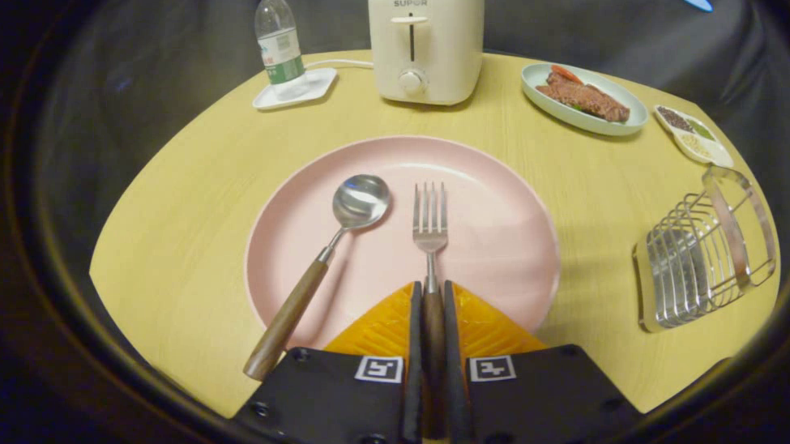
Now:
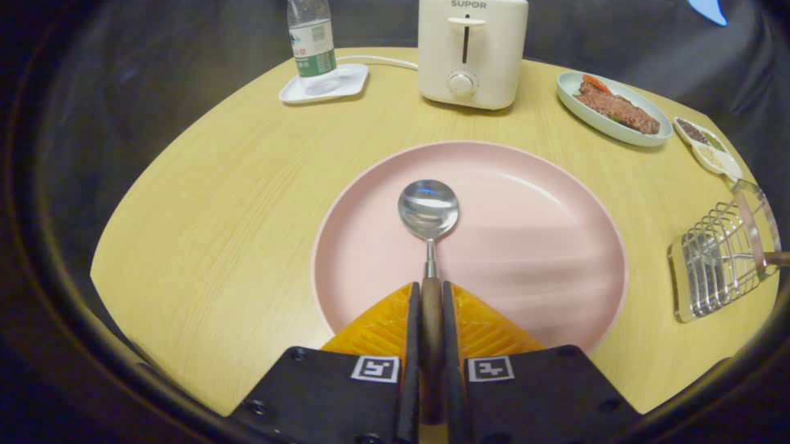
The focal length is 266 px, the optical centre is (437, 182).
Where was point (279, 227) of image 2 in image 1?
[239, 222]
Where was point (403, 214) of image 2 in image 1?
[335, 208]
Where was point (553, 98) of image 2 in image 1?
[518, 91]
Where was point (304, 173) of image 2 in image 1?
[265, 174]
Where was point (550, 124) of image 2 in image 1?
[509, 117]
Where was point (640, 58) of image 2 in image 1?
[621, 47]
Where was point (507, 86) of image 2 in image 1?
[460, 81]
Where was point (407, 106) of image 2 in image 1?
[367, 106]
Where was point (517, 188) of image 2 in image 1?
[454, 182]
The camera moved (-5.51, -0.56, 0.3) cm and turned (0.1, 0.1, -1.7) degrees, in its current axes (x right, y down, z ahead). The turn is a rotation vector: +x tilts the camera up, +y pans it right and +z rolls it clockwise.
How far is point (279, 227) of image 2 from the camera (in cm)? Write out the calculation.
Match in image 1: (239, 222)
Lens distortion: too large to triangulate
Depth ≈ 20.0 cm
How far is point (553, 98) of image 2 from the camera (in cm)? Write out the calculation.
Match in image 1: (518, 91)
Lens distortion: too large to triangulate
Depth ≈ 37.7 cm
